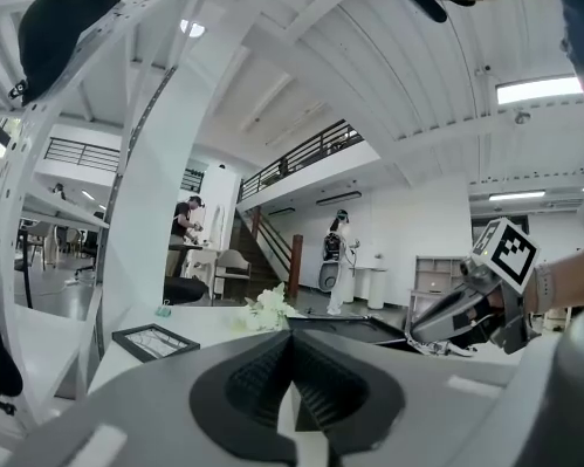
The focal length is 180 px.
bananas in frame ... no
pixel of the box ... (358, 329)
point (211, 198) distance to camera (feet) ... 10.6
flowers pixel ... (267, 309)
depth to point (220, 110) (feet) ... 15.1
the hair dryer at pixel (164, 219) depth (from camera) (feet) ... not in frame
